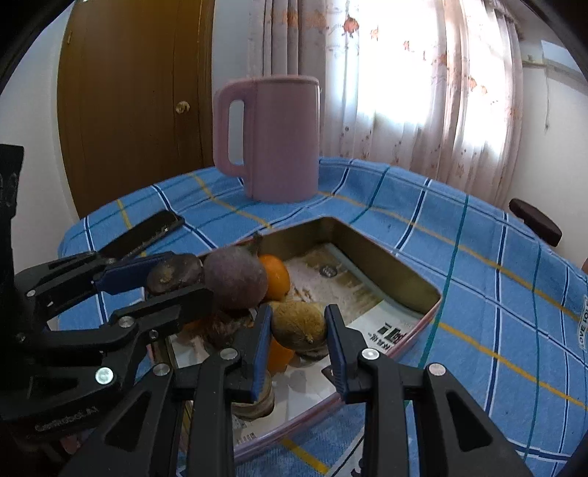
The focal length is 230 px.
Prompt: If I'm looking through this camera, how far away is the point at (187,293)?
Response: 0.095 m.

Prompt: If I'm looking through this camera, how far away is the point at (465,272)?
Response: 0.231 m.

Prompt: If I'm looking through this camera, how far away is the point at (198,353)?
Response: 0.152 m.

Prompt: If I'm looking through this camera, how far away is the point at (210,428)?
Response: 0.044 m.

Prompt: If I'm looking through this camera, how far away is the point at (188,200)?
Response: 0.361 m.

Prompt: If I'm looking through this camera, how far away is the point at (483,254)?
Response: 0.248 m.

